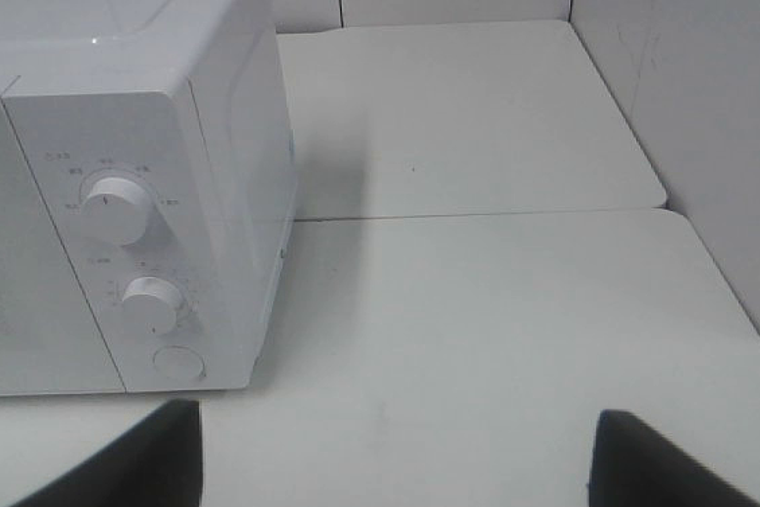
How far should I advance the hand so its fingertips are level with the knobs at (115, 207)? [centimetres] The knobs at (115, 207): 27.8 cm.
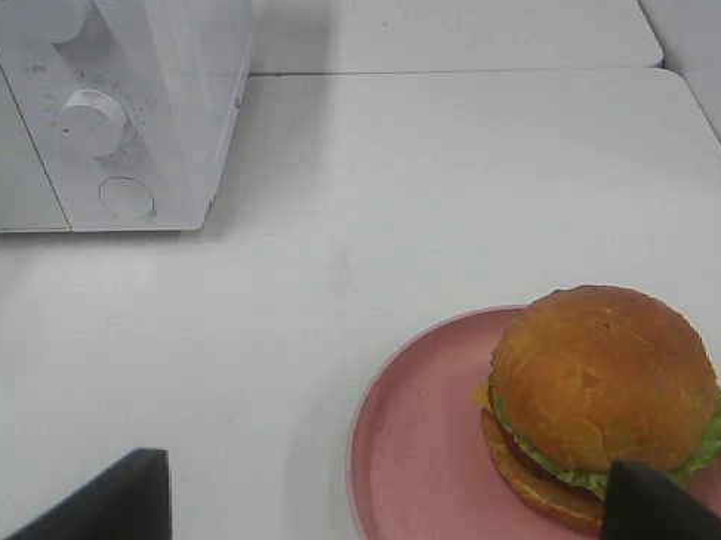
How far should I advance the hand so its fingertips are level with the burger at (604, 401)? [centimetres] The burger at (604, 401): 18.3 cm.
